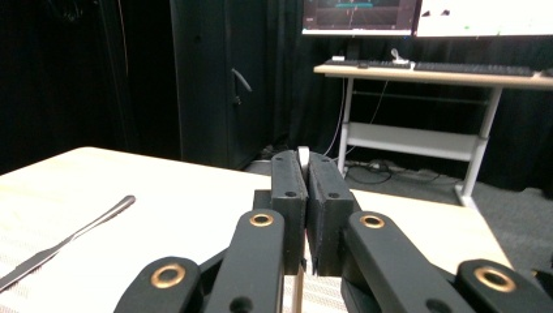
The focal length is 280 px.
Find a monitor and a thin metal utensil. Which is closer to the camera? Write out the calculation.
Monitor: pixel (341, 17), depth ≈ 157.8 cm
Thin metal utensil: pixel (37, 260), depth ≈ 32.0 cm
Depths: 32.0 < 157.8
Closer to the camera: thin metal utensil
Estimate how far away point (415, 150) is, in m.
1.647
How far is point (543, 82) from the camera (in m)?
1.045
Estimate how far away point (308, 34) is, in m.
1.671
